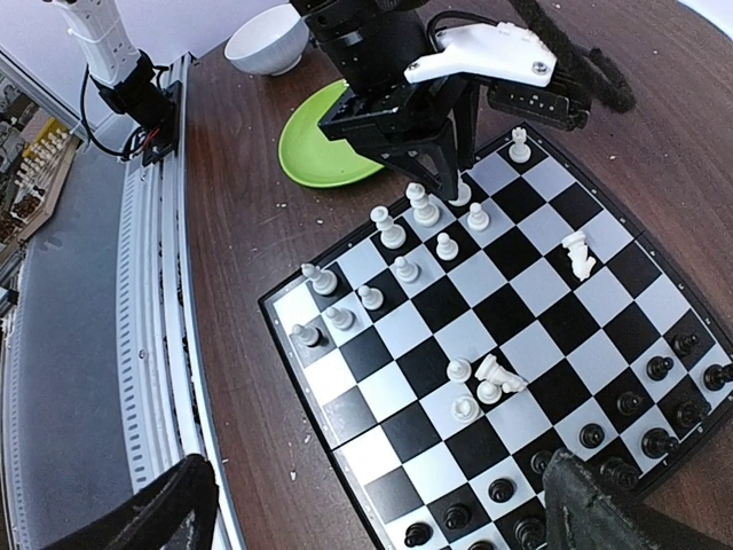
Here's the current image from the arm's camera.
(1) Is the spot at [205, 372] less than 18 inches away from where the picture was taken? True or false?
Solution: True.
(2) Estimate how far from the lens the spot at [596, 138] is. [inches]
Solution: 11.4 inches.
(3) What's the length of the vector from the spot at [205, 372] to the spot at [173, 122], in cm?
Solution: 40.1 centimetres.
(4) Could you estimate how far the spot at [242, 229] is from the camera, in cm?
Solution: 38.2 centimetres.
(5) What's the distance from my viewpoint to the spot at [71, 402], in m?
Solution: 0.382 metres.
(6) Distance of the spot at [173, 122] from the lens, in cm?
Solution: 51.5 centimetres.
